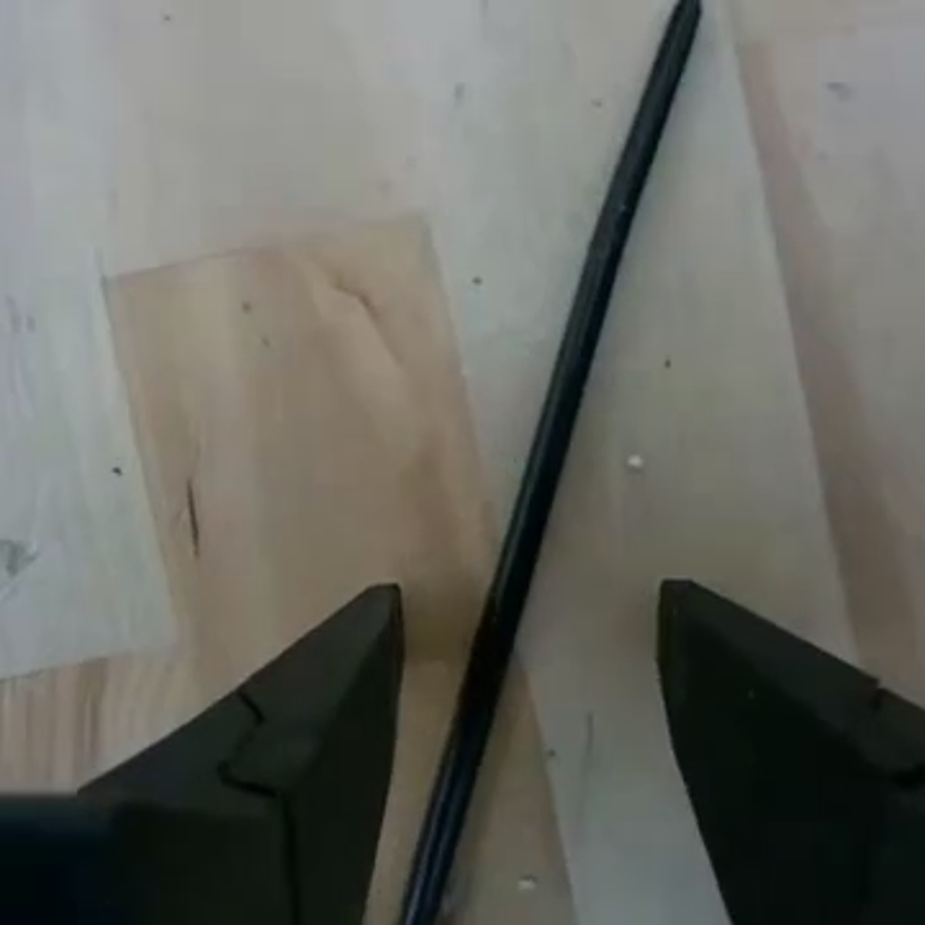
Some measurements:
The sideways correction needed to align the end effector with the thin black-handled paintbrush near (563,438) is 0.003 metres to the right.
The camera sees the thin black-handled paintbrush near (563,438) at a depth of 0.102 metres.
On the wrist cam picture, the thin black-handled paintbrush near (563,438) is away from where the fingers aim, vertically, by 0.024 metres up.
